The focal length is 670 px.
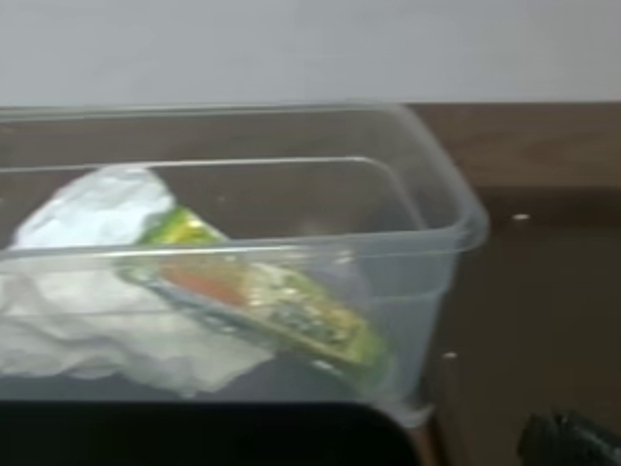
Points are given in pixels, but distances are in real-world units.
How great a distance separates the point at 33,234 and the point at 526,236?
305 mm

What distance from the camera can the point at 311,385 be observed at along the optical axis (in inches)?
11.61

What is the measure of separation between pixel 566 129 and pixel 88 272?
0.482 metres

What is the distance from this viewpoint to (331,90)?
620 mm

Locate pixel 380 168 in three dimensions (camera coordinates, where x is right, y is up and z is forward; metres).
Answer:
(0.036, 0.035, 0.361)

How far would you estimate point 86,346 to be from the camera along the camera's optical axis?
260 millimetres

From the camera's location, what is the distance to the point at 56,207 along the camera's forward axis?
1.134ft

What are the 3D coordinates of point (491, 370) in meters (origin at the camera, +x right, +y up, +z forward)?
(0.087, -0.067, 0.343)

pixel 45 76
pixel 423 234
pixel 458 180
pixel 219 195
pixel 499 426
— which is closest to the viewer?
pixel 423 234

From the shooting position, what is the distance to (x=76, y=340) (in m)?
0.257

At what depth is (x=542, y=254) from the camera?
1.425 feet

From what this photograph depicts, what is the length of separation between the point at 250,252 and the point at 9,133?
172 mm

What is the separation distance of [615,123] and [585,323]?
300 mm

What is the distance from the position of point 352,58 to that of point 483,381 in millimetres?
356

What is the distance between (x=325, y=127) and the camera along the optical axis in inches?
14.18

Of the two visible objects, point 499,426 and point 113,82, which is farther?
point 113,82

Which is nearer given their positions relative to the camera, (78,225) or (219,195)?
(78,225)

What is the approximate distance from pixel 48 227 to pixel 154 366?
11.9 cm

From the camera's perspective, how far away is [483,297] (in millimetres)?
394

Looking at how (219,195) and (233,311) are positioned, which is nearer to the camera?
(233,311)

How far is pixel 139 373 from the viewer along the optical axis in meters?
0.273

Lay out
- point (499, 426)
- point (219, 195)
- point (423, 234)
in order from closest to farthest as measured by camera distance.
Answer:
point (423, 234) → point (499, 426) → point (219, 195)

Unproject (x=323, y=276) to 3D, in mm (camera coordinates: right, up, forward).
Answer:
(4, -17, 258)
